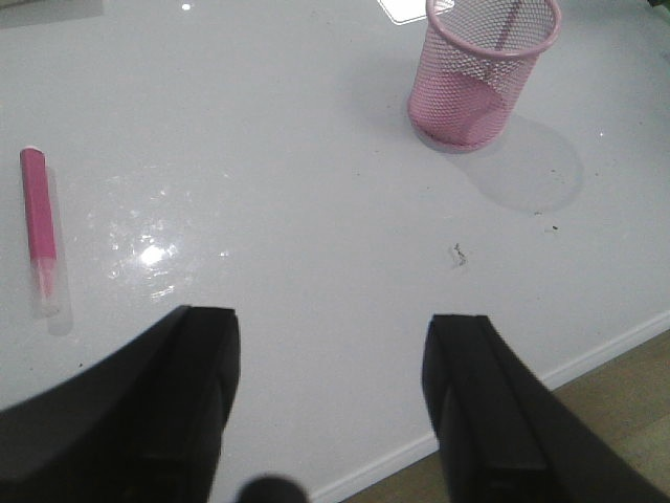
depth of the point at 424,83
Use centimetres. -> 38.1 centimetres
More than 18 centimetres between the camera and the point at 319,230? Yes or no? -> yes
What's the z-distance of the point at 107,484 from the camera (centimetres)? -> 7.4 centimetres
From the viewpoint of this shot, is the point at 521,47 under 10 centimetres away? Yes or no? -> no
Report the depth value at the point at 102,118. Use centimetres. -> 41.1 centimetres
